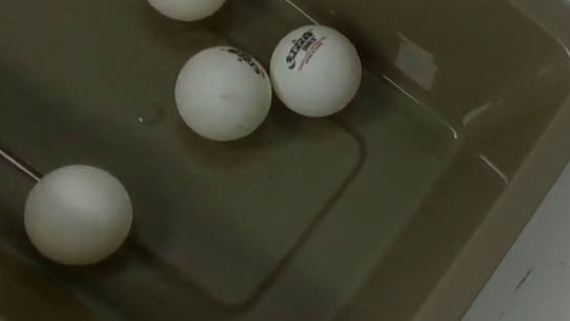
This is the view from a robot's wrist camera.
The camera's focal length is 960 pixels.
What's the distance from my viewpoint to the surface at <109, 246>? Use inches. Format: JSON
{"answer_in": 15.9}

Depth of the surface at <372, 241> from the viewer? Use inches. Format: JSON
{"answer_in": 17.0}

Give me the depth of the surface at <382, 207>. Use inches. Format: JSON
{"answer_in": 17.2}

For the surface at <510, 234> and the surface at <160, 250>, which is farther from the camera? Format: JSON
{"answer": "surface at <160, 250>"}

